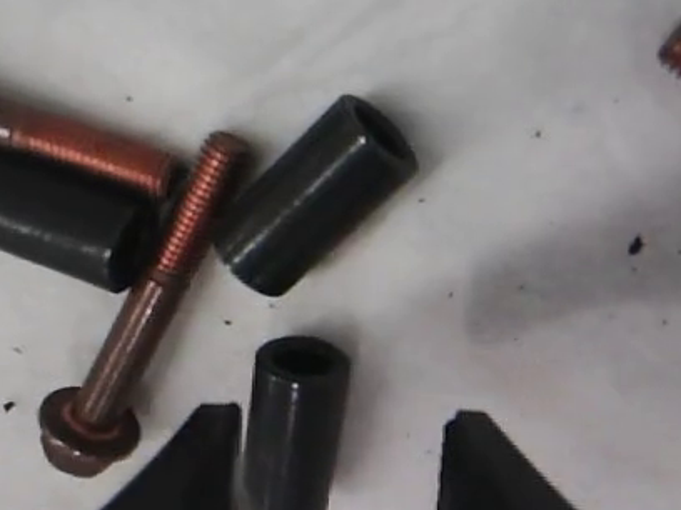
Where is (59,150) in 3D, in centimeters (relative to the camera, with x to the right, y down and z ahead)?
(-5.1, -1.9, 14.9)

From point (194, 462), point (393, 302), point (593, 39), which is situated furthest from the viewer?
point (393, 302)

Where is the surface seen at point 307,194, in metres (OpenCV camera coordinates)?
(-0.005, -0.010, 0.134)

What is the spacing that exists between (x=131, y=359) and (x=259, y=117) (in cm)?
5.4

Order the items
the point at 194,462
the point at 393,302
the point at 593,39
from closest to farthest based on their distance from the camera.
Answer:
the point at 194,462, the point at 593,39, the point at 393,302

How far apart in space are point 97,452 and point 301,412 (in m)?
0.044

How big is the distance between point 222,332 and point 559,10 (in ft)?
0.286

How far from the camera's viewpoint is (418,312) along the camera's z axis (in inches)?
6.03

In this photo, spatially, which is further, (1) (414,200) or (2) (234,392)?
(2) (234,392)

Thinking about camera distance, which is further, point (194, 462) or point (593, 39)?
point (593, 39)

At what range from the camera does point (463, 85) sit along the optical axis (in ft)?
0.454

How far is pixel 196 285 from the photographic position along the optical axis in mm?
163

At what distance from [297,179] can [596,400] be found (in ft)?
0.225

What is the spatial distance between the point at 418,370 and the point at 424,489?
0.026 m

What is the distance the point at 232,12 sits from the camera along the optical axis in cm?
14.4

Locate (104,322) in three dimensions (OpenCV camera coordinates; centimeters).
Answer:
(-4.9, 1.4, 17.1)

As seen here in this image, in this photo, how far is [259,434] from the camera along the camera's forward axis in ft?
0.503

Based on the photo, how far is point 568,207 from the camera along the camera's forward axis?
0.461 ft

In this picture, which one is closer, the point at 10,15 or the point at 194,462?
the point at 194,462

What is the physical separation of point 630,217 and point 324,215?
52mm

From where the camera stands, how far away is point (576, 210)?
0.140m

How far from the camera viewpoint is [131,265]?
0.153m

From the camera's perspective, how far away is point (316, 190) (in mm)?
134
